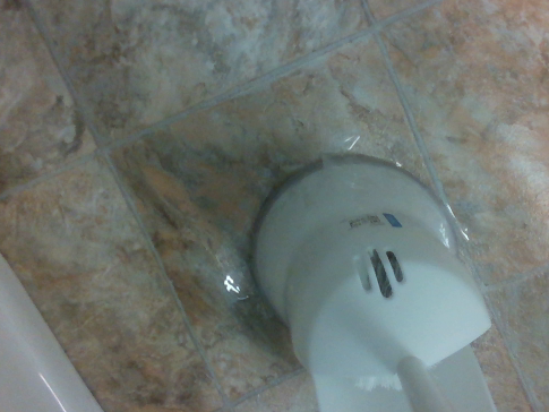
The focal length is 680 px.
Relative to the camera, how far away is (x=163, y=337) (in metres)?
0.401

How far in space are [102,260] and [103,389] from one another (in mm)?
76

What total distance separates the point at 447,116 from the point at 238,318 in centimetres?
16.5

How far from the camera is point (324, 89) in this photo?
37.2 centimetres

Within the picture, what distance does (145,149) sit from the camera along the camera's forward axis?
0.376 m

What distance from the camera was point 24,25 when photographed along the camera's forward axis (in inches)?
14.19

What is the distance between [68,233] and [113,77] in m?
0.090

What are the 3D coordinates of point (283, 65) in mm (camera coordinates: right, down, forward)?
(5, -76, 369)

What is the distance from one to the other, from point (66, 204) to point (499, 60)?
250 mm

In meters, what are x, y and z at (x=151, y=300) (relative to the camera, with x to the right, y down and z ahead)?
(-0.070, 0.053, 0.395)

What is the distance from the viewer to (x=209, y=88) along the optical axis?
14.58 inches

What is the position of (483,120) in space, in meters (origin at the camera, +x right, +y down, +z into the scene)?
(0.117, -0.048, 0.378)

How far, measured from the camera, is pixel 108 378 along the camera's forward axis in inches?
15.91

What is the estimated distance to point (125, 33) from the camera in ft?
1.191

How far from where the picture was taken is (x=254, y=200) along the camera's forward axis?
384mm

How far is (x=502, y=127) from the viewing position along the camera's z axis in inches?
14.92

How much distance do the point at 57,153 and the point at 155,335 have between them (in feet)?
0.382

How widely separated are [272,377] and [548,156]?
8.00 inches
